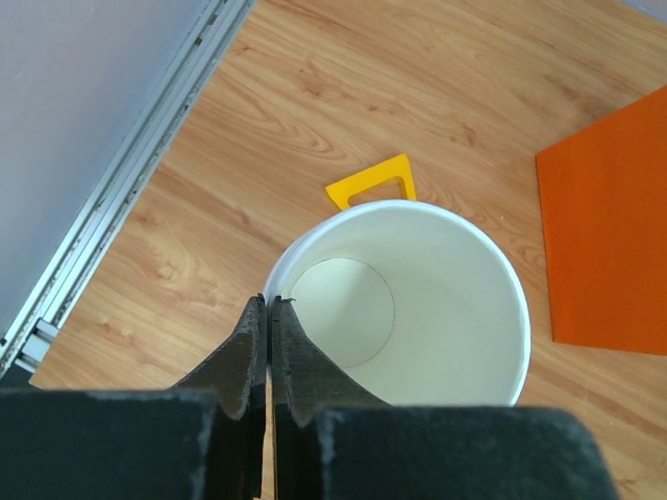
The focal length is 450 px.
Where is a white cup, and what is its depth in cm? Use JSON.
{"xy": [397, 278], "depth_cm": 19.8}
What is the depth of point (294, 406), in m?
0.067
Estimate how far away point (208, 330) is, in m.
0.471
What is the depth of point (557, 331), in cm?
47.1
